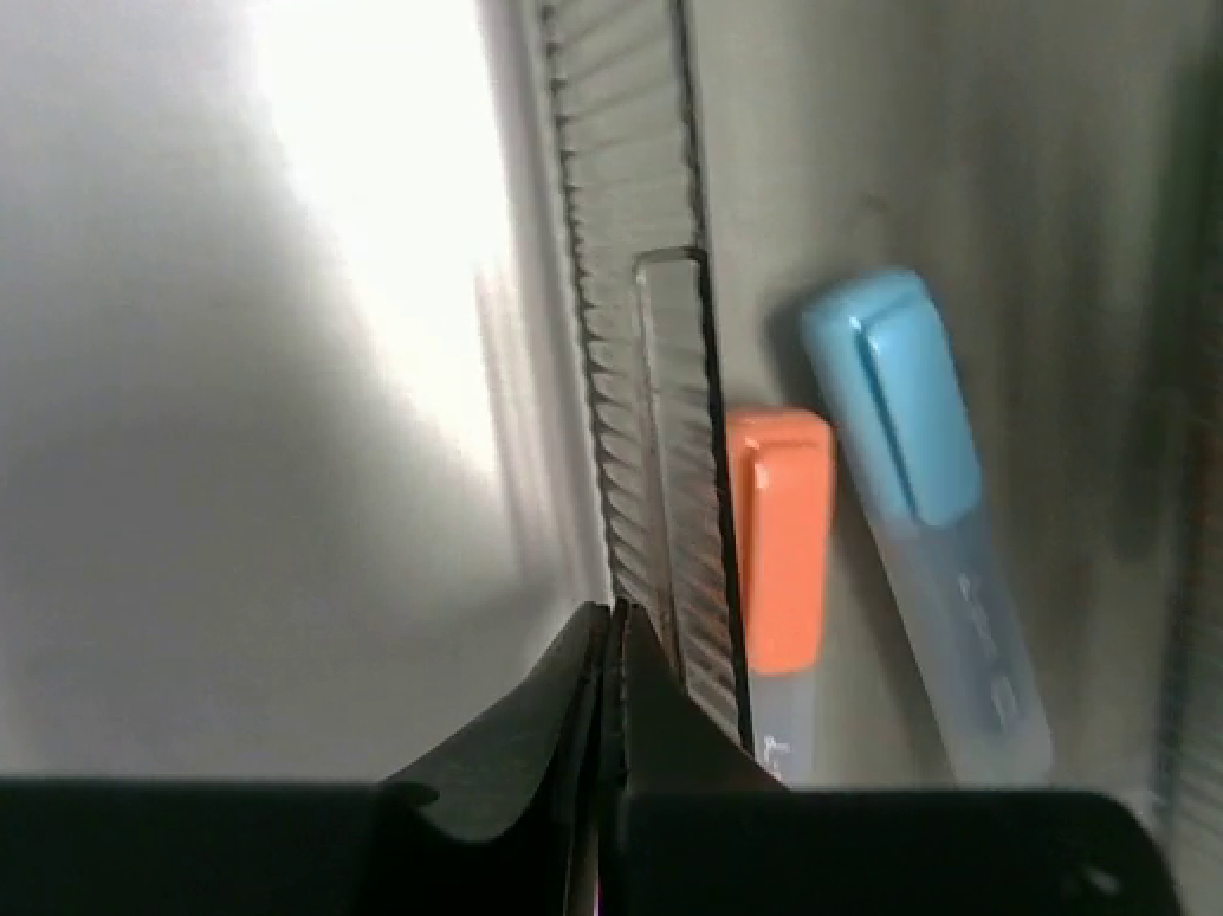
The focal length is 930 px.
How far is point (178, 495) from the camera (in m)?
0.14
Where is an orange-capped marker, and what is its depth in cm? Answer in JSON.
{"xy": [779, 446], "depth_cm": 15.5}
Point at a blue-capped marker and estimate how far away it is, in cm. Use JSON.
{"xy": [874, 334], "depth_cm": 15.6}
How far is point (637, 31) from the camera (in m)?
0.13
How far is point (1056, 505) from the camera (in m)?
0.21
